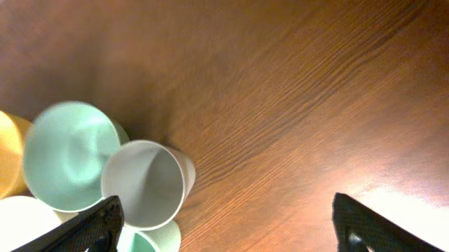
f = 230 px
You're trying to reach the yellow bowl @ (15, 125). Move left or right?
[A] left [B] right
[A]
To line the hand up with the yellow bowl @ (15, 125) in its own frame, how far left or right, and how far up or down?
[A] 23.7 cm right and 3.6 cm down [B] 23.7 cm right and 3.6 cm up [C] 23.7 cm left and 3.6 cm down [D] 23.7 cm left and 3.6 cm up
[C]
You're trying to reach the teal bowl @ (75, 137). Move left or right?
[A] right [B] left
[B]
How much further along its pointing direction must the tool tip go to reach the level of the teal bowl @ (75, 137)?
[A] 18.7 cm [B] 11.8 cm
[A]
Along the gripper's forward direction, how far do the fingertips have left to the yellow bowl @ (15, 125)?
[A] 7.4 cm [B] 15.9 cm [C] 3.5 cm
[B]
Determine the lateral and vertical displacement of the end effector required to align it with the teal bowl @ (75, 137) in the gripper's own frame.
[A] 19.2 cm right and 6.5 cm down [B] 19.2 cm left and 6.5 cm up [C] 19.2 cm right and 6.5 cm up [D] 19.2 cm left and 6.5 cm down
[D]
